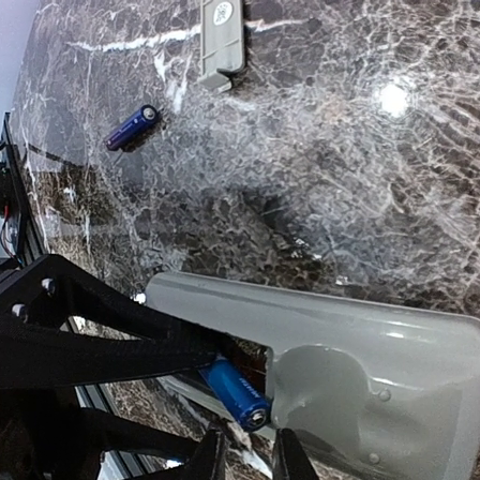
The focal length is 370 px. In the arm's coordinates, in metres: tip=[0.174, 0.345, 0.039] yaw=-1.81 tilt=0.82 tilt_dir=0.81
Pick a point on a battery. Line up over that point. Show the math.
Battery: pixel (146, 117)
Going straight down, the gripper lands at: (311, 407)
Offset right in the picture ≈ -0.088 m
Offset up in the picture ≈ 0.114 m
Picture right, in the arm's axes = (cos(yaw), sin(yaw)) = (cos(-1.81), sin(-1.81)) = (-0.237, -0.972)
Picture up, in the arm's axes = (-sin(yaw), cos(yaw)) = (0.972, -0.237)
Move = offset right · picture right + offset up · picture up = -0.088 · (-0.237, -0.972) + 0.114 · (0.972, -0.237) = (0.132, 0.059) m
Goal = tip + move = (0.174, 0.345) + (0.132, 0.059) = (0.306, 0.404) m
Length of the move = √(0.132² + 0.059²) = 0.145 m
Already lined up (within 0.02 m)? 0.145 ≥ 0.02, so no
